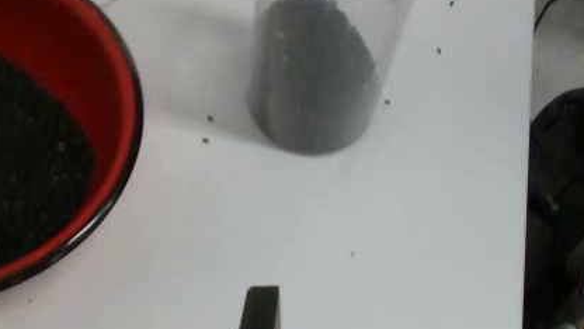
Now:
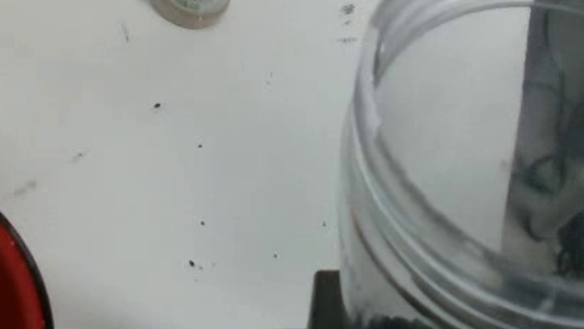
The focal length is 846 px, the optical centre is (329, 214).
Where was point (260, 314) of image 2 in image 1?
hidden
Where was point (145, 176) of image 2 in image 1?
out of view
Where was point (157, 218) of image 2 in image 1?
[219, 14]
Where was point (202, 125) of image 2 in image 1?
out of view
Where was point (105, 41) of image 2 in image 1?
out of view
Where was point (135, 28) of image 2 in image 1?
out of view
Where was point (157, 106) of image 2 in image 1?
out of view
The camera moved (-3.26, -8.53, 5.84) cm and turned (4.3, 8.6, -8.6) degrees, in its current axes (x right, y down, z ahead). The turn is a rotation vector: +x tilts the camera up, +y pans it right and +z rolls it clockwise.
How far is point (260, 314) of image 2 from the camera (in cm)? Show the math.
In image 1: hidden, so can't triangulate
Depth by eye ≈ 37.7 cm
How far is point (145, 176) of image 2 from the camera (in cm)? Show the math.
In image 1: out of view, so can't triangulate
Depth by eye ≈ 38.5 cm
